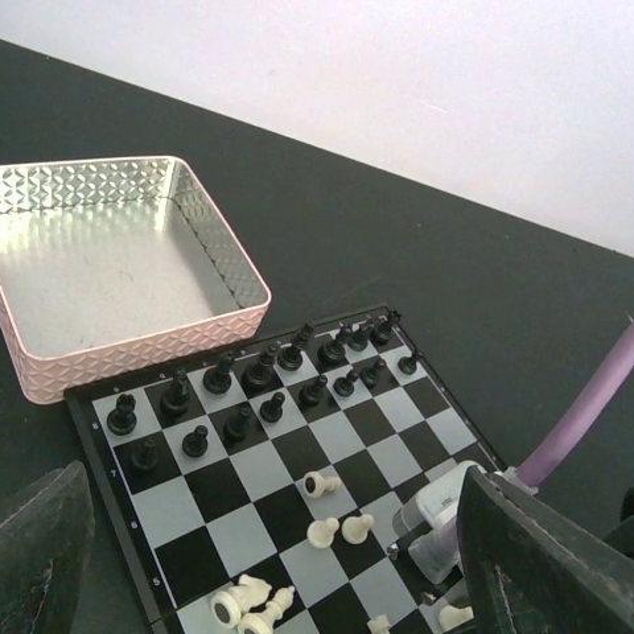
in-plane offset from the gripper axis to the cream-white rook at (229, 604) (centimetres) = left by 2.5, down by 16.8
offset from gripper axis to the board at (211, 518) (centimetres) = left by 3.8, down by 15.9
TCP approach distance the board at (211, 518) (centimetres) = 14.6
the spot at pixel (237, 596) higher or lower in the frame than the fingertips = lower
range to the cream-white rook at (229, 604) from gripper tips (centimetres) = 19.6
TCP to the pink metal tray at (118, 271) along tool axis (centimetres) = 30.6
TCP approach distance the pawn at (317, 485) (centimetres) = 17.0
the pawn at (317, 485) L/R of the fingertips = right
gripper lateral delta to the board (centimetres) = left by 3.8
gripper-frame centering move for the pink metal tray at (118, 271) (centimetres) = left by 12.7, down by 6.8
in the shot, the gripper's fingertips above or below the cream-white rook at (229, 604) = above
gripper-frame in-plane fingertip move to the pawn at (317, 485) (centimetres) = right by 2.3, down by 15.6
